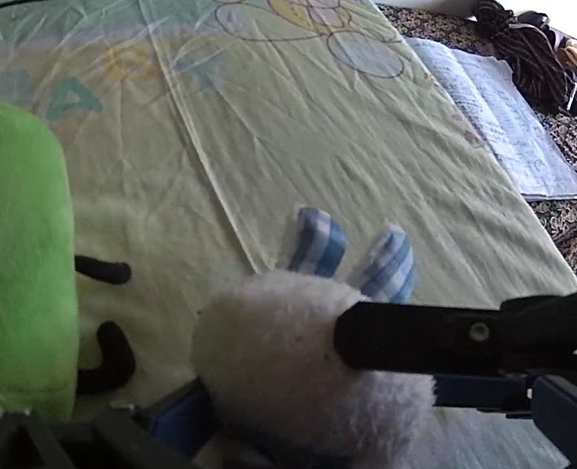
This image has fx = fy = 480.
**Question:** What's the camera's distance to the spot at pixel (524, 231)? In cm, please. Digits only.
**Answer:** 29.6

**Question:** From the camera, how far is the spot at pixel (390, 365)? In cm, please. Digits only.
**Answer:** 11.6

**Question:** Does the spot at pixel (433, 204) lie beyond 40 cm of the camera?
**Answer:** No.

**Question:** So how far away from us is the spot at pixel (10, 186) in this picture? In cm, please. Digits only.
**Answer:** 14.1

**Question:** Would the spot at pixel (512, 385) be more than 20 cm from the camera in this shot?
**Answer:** No.

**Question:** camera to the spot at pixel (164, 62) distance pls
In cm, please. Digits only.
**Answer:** 29.6

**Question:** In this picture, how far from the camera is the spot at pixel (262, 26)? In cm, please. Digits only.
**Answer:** 34.9

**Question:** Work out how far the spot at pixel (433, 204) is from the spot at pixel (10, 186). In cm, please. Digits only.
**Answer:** 23.3

